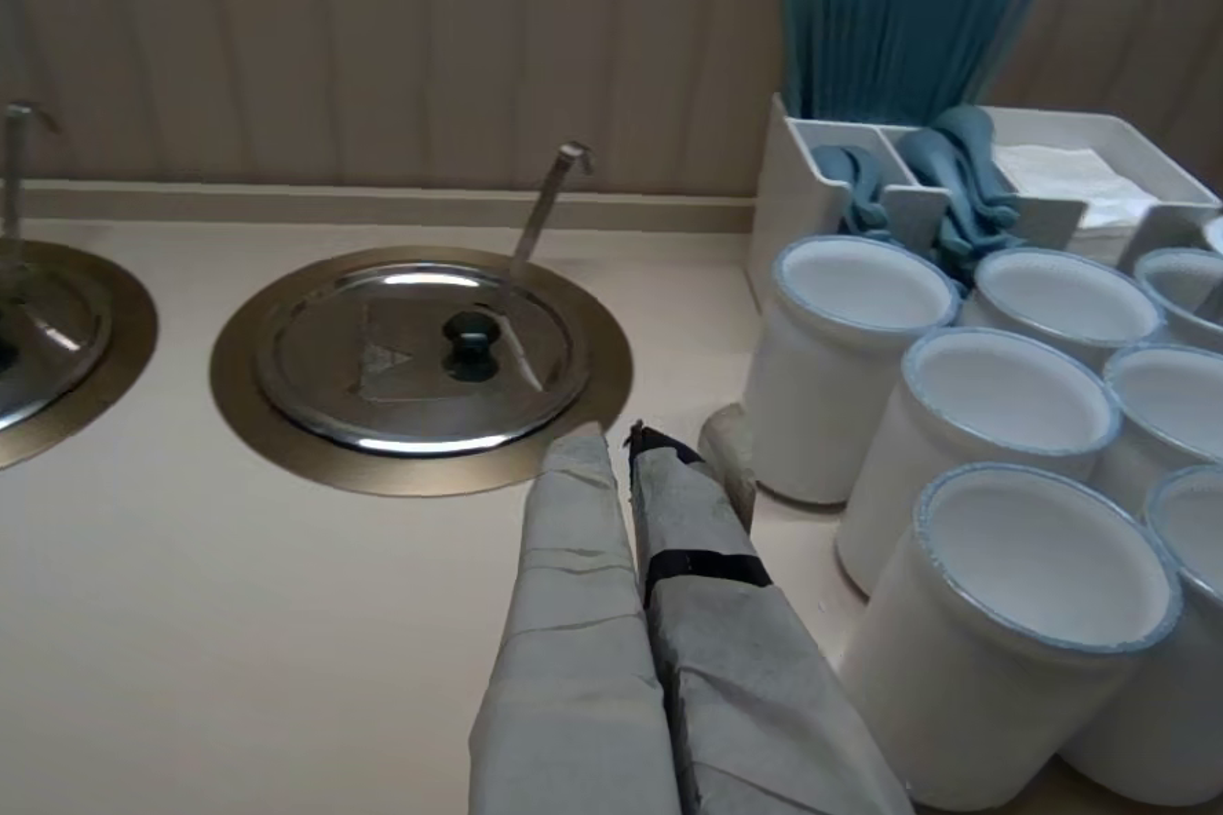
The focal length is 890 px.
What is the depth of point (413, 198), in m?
0.81
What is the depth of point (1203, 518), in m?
0.42
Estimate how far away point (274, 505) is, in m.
0.56
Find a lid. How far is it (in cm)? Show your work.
Position in the image: (422, 362)
Endpoints: (254, 357), (587, 357)
Size in the image = 587 − 254 = 333 px
Actual size ≈ 24.9 cm
Distance from the camera = focal length × actual size ÷ size in the image = 890 × 24.9 ÷ 333 = 66.5 cm
